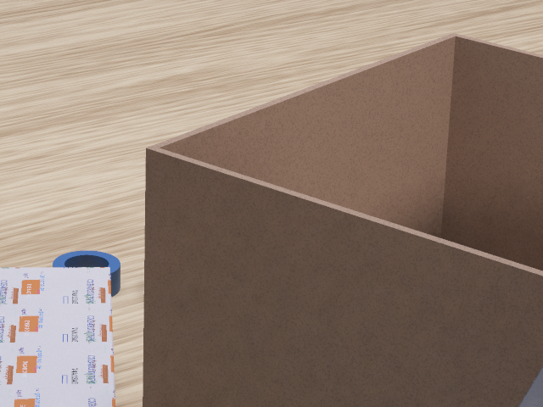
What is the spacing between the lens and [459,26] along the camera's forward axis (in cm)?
206.9

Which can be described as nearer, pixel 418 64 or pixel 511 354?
pixel 511 354

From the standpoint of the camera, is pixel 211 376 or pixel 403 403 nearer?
pixel 403 403

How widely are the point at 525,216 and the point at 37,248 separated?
1.307 feet

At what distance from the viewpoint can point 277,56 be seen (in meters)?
1.95

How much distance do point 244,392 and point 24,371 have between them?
6.23 inches

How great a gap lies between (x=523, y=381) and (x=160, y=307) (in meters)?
0.23

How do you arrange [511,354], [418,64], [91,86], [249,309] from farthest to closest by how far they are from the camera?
[91,86] → [418,64] → [249,309] → [511,354]

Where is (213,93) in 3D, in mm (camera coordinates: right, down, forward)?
(-54, -103, 1837)

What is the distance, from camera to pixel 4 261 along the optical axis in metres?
1.46

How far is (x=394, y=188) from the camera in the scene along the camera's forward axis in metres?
1.27

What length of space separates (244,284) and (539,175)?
0.30 m

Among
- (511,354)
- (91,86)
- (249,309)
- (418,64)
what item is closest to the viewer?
(511,354)

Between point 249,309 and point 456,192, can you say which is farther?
point 456,192

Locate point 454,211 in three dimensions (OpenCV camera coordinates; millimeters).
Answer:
(122, 5, 1316)

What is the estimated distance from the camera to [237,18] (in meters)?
2.07

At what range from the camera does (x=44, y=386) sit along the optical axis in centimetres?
113.9

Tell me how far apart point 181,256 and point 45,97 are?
768mm

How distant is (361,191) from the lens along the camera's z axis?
48.61 inches

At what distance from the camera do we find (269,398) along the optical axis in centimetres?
105.6

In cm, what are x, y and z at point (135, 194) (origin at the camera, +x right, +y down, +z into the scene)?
(-11.0, -0.7, 159.3)

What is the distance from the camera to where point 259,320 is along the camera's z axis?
104.5 centimetres

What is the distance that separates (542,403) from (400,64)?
1.519ft
